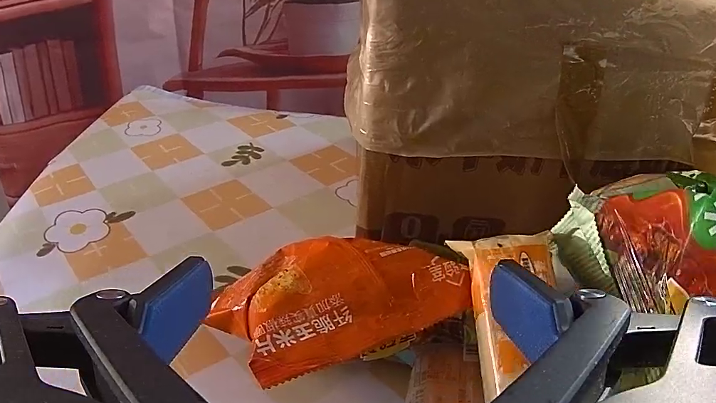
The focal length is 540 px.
In screen terms, is the orange snack packet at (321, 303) up or down from the tall cardboard box at (522, 62)?
Down.
Which way, right or left, should the tall cardboard box at (522, 62) be shifted to be centred horizontally in the image?
Left.
From the camera's view, to reach the tall cardboard box at (522, 62), which way must the orange snack packet travel horizontally?
Right.
